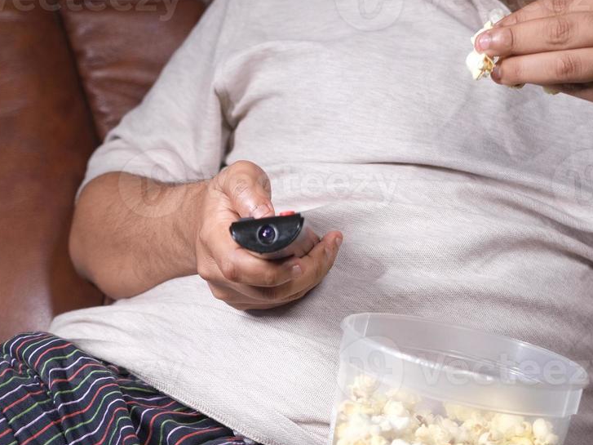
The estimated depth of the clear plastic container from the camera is 33 inches.
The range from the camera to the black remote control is 36 inches.
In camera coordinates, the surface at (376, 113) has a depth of 44 inches.
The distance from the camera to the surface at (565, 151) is 43 inches.
